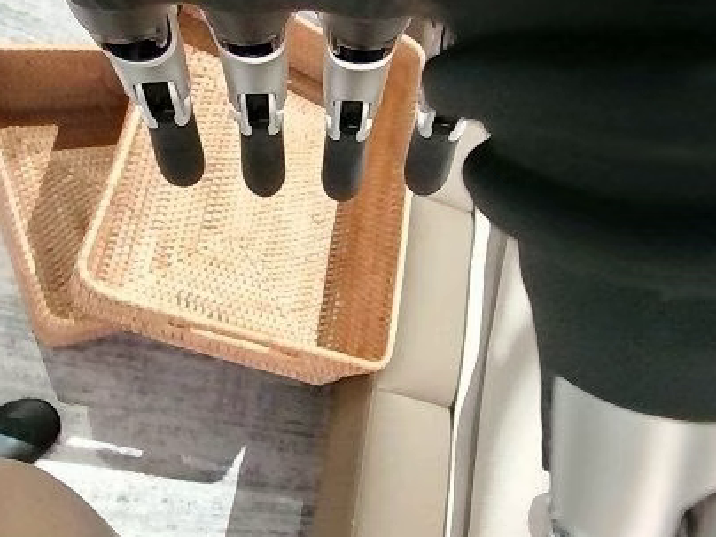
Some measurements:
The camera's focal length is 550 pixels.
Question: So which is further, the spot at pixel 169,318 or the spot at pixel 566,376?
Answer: The spot at pixel 169,318 is farther.

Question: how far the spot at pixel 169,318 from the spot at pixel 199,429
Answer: About 19 cm.

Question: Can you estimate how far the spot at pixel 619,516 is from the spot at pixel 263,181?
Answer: 15 cm

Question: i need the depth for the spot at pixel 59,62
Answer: Looks like 52 cm.

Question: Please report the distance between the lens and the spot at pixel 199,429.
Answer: 57 cm.

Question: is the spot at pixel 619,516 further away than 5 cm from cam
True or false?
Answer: True.

